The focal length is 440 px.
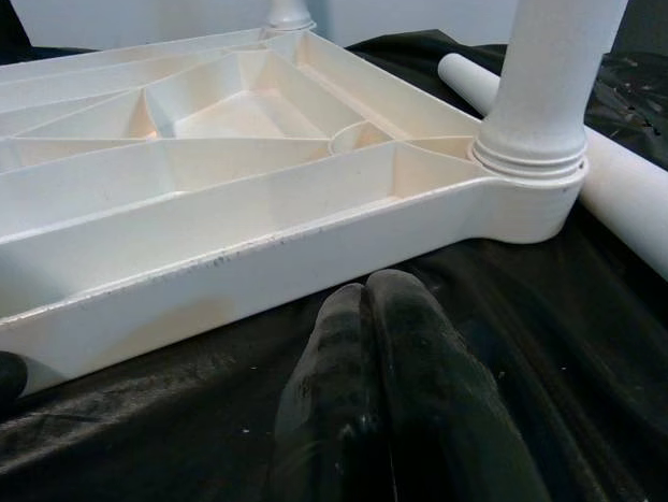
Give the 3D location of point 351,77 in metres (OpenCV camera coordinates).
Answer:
(0.013, -0.121, 0.304)

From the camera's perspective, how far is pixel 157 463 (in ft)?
0.418

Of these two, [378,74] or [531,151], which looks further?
[378,74]

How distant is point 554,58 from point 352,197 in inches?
3.70

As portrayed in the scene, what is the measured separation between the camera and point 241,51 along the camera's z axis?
1.098ft

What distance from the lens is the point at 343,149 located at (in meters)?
0.225

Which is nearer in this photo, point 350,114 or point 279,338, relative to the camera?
point 279,338

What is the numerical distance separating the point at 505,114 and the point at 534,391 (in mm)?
101

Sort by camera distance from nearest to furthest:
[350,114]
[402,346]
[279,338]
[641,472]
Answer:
[402,346] → [641,472] → [279,338] → [350,114]

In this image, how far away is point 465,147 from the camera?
193 mm

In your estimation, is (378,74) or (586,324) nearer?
(586,324)

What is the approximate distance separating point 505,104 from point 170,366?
0.155 metres

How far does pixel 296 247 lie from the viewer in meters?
0.156

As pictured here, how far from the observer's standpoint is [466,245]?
18.4cm

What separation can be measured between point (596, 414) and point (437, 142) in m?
0.128

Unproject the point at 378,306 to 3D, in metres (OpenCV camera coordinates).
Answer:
(0.008, 0.010, 0.075)

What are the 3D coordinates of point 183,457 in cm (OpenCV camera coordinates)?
(-4.4, 6.0, 12.8)

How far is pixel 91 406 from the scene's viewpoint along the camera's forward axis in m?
0.138

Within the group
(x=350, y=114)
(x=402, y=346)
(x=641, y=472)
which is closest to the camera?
(x=402, y=346)

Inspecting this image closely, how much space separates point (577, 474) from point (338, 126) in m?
0.209

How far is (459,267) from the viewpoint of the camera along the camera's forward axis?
180 mm

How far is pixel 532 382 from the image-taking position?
5.31 inches

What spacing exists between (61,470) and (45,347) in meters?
0.036
